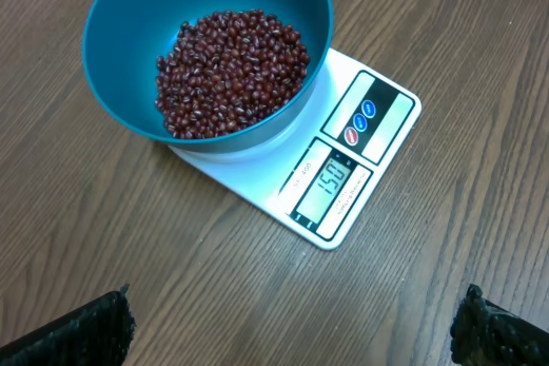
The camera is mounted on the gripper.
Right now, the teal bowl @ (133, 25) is 26.4 centimetres from the gripper tips.
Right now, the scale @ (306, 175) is 18.7 centimetres from the gripper tips.
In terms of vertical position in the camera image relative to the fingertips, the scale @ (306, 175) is further up.
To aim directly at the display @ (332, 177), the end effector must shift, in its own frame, down.
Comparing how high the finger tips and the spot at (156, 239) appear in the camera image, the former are lower.
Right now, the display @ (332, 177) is 18.8 centimetres from the gripper tips.
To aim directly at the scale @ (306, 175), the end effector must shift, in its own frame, down.
